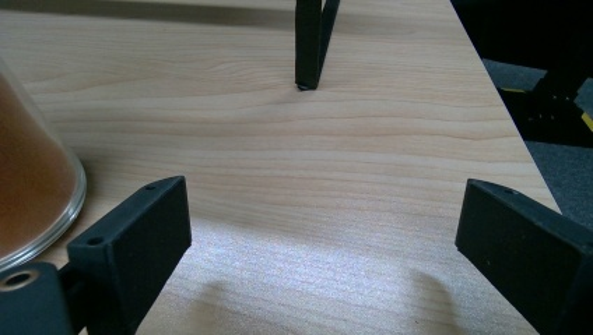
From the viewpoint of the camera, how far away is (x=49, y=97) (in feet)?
0.771

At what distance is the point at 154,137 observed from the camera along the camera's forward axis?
0.674 ft

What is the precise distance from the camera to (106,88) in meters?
0.243

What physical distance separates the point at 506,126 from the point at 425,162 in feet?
0.239

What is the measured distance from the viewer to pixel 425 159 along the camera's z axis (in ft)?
0.614

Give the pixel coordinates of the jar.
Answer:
(31, 189)

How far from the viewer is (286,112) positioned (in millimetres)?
222

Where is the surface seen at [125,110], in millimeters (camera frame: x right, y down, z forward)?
(-127, -42, 224)

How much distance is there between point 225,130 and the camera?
0.209m

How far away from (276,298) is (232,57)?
0.715 ft

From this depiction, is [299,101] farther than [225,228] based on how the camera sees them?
Yes

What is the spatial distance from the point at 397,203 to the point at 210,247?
0.101m

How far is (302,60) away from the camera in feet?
0.730

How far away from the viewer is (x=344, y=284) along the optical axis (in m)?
0.137

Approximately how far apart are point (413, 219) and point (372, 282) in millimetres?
42

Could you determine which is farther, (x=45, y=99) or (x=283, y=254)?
(x=45, y=99)

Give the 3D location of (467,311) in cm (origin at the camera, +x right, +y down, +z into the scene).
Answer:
(7.2, 6.1, 12.7)
